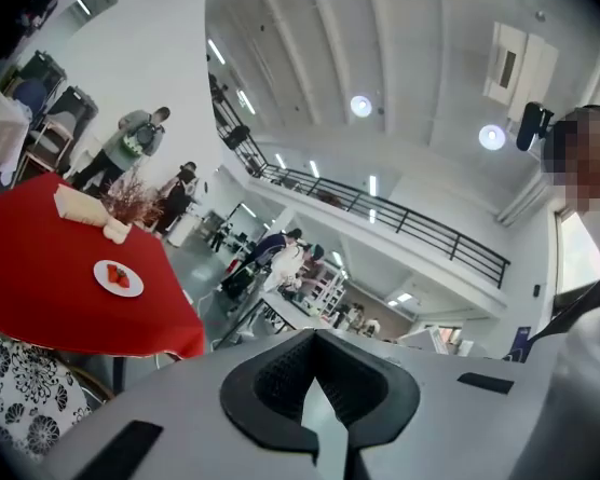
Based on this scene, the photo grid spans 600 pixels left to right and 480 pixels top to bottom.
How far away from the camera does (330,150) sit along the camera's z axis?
4606 millimetres

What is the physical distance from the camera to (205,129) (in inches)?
106.42

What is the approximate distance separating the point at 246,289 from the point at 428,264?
139.92 inches

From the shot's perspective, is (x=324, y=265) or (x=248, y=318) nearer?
(x=248, y=318)

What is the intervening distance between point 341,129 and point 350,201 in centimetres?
250.6

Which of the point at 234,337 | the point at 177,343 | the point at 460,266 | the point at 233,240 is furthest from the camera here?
the point at 233,240

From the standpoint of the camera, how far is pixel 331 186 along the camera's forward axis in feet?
14.335

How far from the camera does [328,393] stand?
77 millimetres

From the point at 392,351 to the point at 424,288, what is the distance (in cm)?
456.2

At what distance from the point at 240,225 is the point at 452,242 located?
6.103m

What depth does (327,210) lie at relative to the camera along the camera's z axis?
12.116 feet

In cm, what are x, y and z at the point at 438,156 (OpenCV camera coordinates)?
(361.9, -228.4, 326.2)

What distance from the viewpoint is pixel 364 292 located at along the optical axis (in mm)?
5158

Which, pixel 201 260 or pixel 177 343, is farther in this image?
pixel 201 260

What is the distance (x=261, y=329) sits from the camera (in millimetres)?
2391

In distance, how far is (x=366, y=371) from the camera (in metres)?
0.056

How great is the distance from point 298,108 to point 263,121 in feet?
4.840

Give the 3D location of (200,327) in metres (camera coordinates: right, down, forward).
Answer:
(-0.313, 0.265, 0.427)

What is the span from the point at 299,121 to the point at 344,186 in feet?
10.591

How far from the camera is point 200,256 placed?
3.586 metres

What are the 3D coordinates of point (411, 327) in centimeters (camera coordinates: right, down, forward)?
(376.1, 294.0, 437.5)

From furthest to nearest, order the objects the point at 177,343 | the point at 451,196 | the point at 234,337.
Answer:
the point at 451,196 → the point at 234,337 → the point at 177,343

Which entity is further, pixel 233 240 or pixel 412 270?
pixel 233 240
